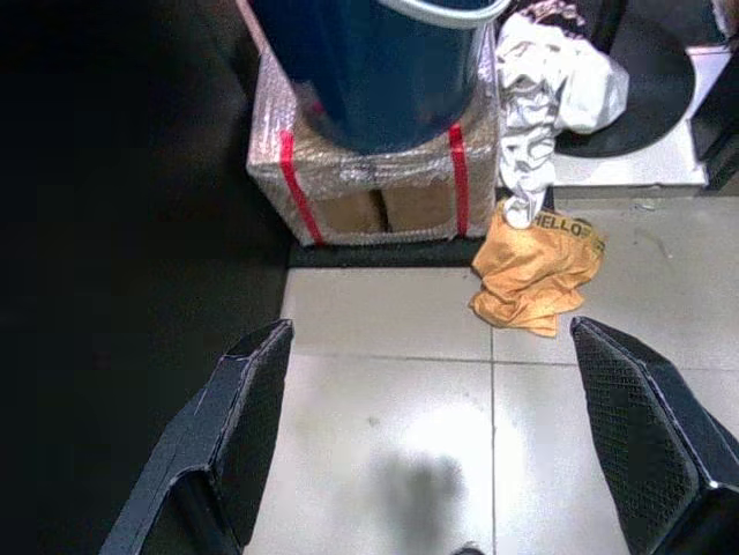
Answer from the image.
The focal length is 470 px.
The box at (370, 192) — depth? Answer in a sentence. Answer: The distance from the camera to the box at (370, 192) is 64.1 cm.
depth from camera for point (373, 437)
Answer in a sentence. Answer: Measured from the camera, point (373, 437) is 71.5 cm away.
Which is closer: point (632, 182), point (628, 537)? Answer in a sentence. Answer: For point (632, 182) versus point (628, 537), closer to the camera is point (628, 537).
What's the depth to point (649, 266)? Answer in a sentence. Answer: Looking through the camera, point (649, 266) is about 75.0 cm away.
